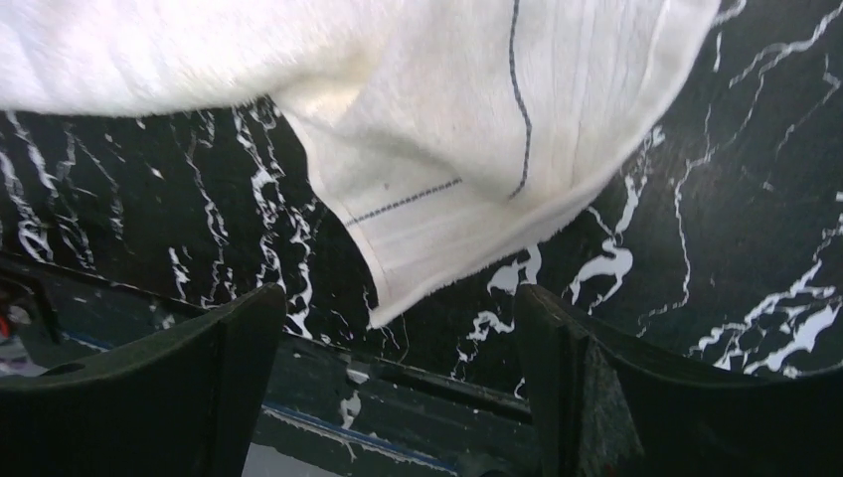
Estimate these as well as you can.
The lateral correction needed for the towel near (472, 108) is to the right.
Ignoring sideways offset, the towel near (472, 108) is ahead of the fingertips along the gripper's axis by 5.7 cm.
